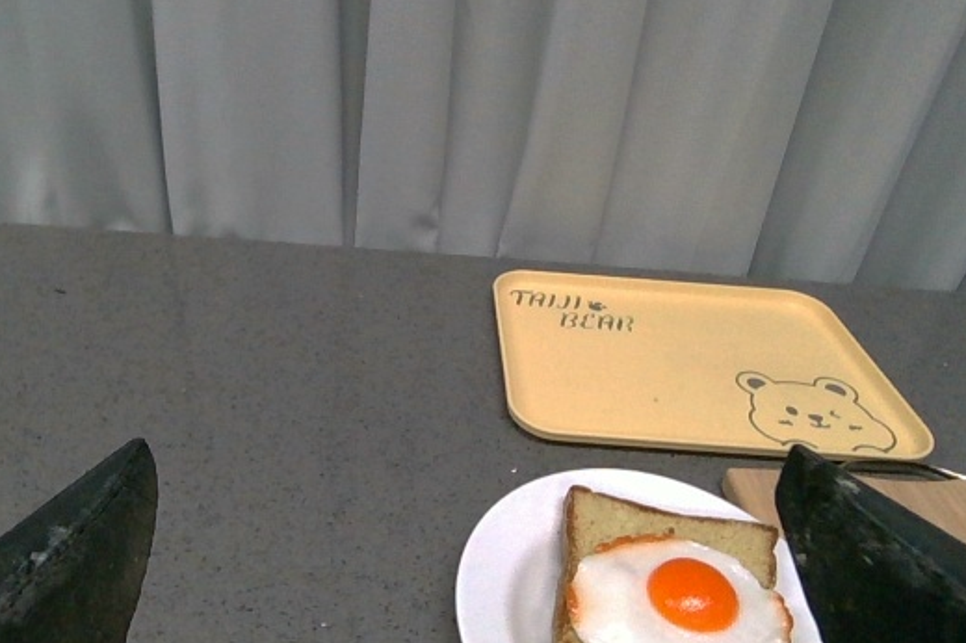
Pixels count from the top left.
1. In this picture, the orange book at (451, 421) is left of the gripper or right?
not found
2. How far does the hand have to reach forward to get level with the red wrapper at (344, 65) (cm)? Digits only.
not in view
